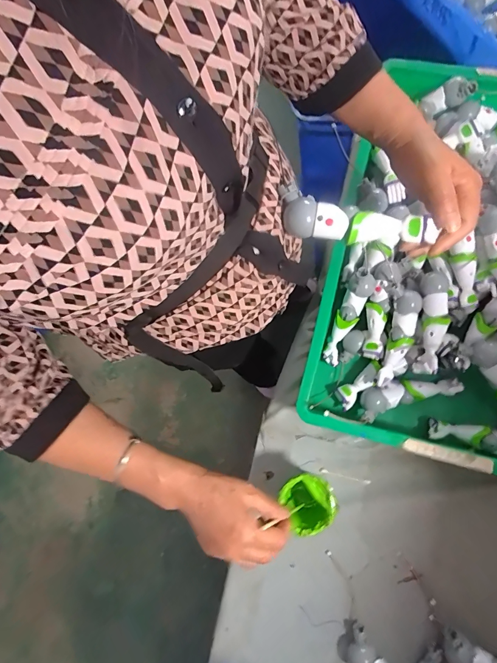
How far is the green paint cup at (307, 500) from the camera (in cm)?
47.1
